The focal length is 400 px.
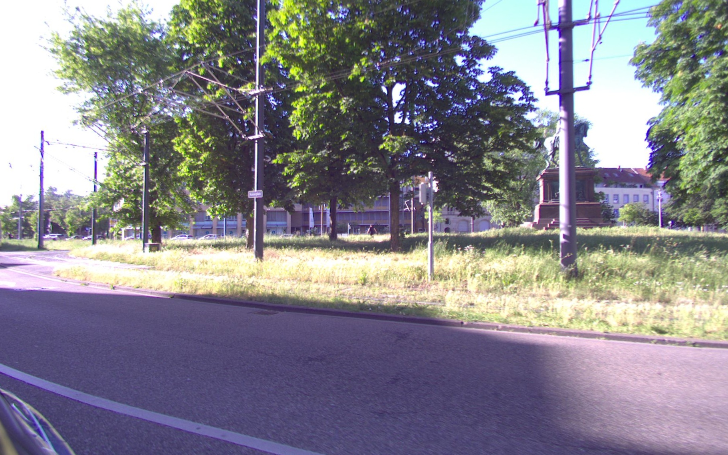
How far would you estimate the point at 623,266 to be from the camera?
11.0 meters

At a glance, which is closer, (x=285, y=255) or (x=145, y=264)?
(x=285, y=255)

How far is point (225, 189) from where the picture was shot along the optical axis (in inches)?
771

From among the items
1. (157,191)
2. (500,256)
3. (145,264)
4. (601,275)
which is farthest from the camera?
(157,191)

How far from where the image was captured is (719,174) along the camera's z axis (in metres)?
17.0

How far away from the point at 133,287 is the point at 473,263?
9675mm

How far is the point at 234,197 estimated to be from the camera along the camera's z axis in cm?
2144

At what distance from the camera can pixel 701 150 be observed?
1714cm

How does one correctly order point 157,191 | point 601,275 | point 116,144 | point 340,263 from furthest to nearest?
point 157,191 → point 116,144 → point 340,263 → point 601,275

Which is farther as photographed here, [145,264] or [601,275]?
[145,264]

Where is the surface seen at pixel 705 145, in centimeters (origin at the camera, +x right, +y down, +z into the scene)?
(1425, -334, 1699)

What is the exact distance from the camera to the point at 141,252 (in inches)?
849

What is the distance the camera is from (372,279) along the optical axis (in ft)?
38.2

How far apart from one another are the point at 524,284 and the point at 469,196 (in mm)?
3955

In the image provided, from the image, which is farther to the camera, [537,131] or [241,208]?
[241,208]

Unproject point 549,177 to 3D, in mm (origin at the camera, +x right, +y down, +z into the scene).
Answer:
(16773, -4448, 36532)

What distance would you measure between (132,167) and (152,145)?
11.2ft

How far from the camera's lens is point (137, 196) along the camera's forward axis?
24976 millimetres

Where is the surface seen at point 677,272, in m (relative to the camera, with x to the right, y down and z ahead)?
(7.81, 1.08, 10.14)

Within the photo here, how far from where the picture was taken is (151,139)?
2486 centimetres

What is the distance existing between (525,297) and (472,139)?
421 inches

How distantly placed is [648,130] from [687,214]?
5670 cm

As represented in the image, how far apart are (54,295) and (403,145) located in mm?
10984
